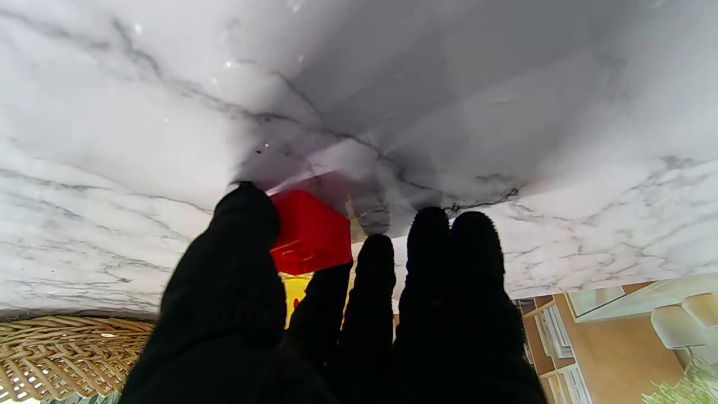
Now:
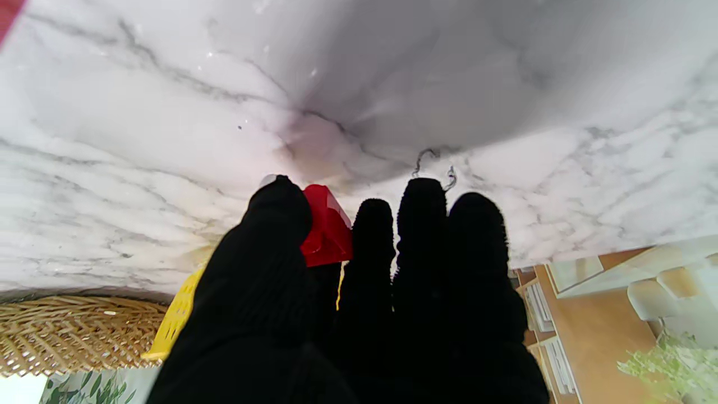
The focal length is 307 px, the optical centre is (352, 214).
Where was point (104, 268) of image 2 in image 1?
[101, 291]
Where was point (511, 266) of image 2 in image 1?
[537, 294]
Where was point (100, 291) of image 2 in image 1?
[98, 312]
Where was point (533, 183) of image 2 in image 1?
[584, 214]
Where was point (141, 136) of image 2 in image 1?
[140, 159]
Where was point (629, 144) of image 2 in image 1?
[705, 175]
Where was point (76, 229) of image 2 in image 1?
[69, 254]
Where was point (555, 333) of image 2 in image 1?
[574, 360]
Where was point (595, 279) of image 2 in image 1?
[616, 303]
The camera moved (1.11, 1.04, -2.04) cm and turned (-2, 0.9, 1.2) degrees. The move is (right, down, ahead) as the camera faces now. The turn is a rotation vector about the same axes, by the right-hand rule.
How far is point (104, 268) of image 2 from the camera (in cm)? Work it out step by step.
Match in image 1: (101, 291)
Lens distortion: small
With the camera's turn undone = (101, 291) rotated by (2, -0.9, -1.2) degrees = (97, 286)
Disparity in y = 286 - 268 = 18 px
Pixels from centre = 286 - 214 = 72 px
Depth = (focal length * move down - pixels from centre * move ahead) / disparity = (307 * 1.04 - 72 * (-2.04)) / 18 = (319.28 - (-146.88)) / 18 = 466.16 / 18 = 25.9 cm
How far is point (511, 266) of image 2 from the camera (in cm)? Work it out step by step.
Match in image 1: (537, 294)
Lens distortion: small
With the camera's turn undone = (537, 294) rotated by (2, -0.9, -1.2) degrees = (531, 278)
Disparity in x = 531 - 511 = 20 px
Pixels from centre = 531 - 352 = 179 px
Depth = (focal length * move right - pixels from centre * move ahead) / disparity = (307 * 1.11 - 179 * (-2.04)) / 20 = (340.77 - (-365.16)) / 20 = 705.93 / 20 = 35.3 cm
